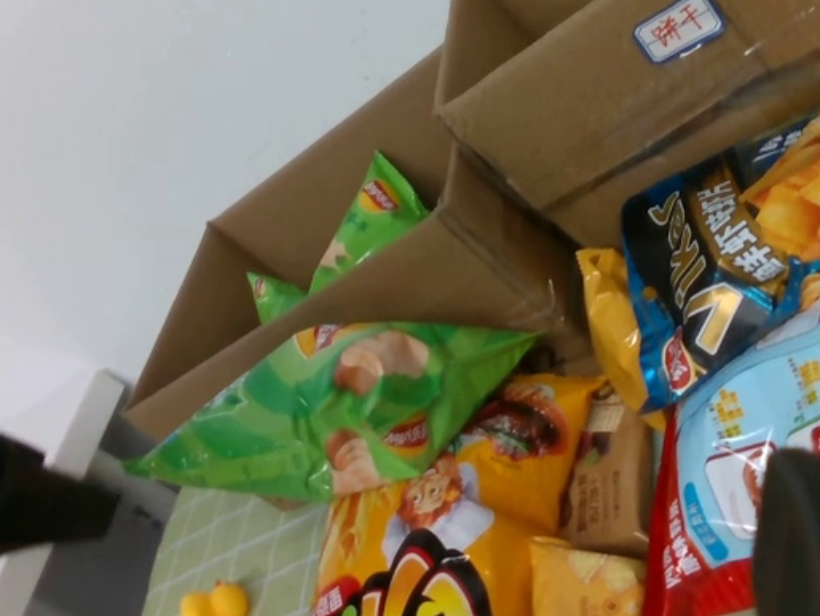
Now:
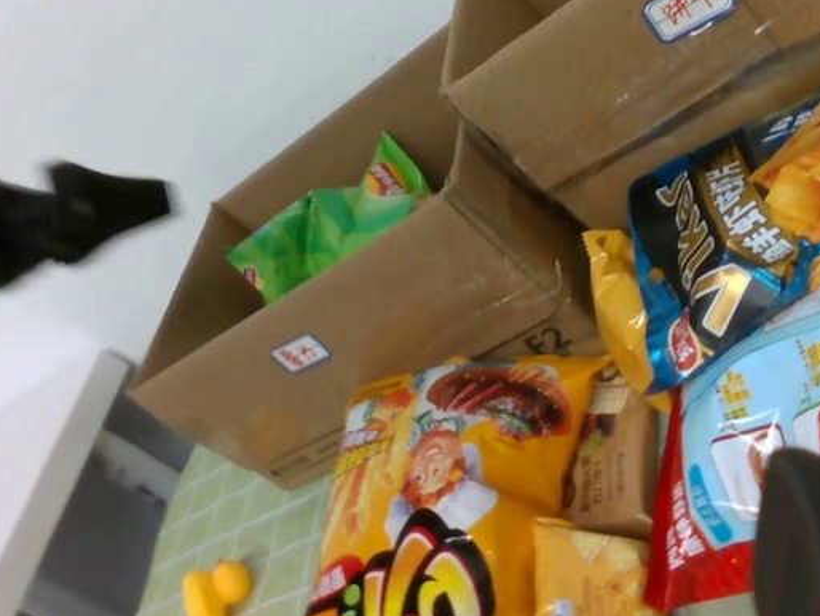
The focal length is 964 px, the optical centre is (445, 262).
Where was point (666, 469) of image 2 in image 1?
[661, 488]
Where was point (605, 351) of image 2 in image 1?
[600, 370]
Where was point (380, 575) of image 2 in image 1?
[377, 596]
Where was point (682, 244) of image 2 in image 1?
[674, 263]
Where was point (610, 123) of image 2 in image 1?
[602, 143]
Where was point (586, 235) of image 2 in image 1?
[579, 254]
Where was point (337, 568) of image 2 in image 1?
[334, 589]
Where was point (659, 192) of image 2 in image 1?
[651, 211]
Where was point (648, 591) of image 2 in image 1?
[645, 610]
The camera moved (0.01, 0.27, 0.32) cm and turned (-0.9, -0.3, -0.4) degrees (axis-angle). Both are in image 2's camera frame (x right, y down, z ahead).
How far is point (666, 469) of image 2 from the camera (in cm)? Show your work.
In image 1: (661, 488)
Lens distortion: small
Corrected for the turn = (661, 488) rotated by (0.9, 0.3, 0.4) degrees = (664, 474)
Shift in y = 474 - 469 = 5 px, too small to triangulate
Estimated depth ~ 45.0 cm
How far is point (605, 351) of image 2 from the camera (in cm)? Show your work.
In image 1: (600, 370)
Lens distortion: small
Corrected for the turn = (600, 370) rotated by (0.9, 0.3, 0.4) degrees = (604, 356)
Shift in y = 356 - 351 = 5 px, too small to triangulate
Estimated depth ~ 57.1 cm
